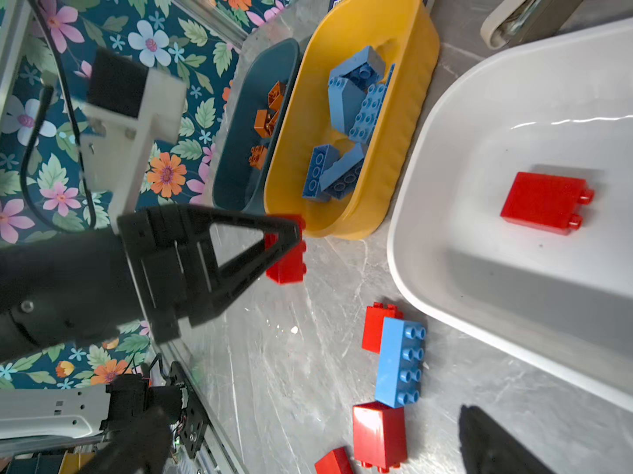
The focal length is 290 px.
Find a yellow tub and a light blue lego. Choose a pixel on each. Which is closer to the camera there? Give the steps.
Yellow tub: at (392, 26), depth ≈ 30.4 cm
Light blue lego: at (404, 334), depth ≈ 23.7 cm
Depths: 23.7 < 30.4
Answer: light blue lego
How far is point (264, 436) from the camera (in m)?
0.381
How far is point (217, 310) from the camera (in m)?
0.178
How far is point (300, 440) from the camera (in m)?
0.332
